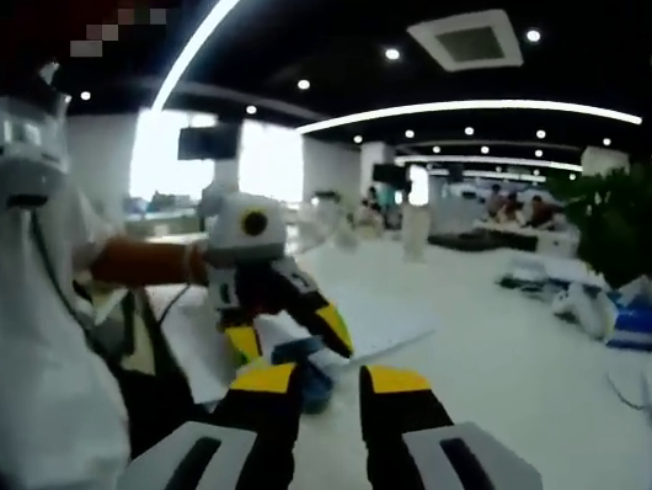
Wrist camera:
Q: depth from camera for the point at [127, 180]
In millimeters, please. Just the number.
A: 3312
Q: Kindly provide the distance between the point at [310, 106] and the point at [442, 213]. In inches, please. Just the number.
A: 166
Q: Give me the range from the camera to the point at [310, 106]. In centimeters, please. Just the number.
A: 477
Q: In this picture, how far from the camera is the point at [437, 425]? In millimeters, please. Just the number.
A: 60
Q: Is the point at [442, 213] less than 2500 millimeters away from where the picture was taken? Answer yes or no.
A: yes
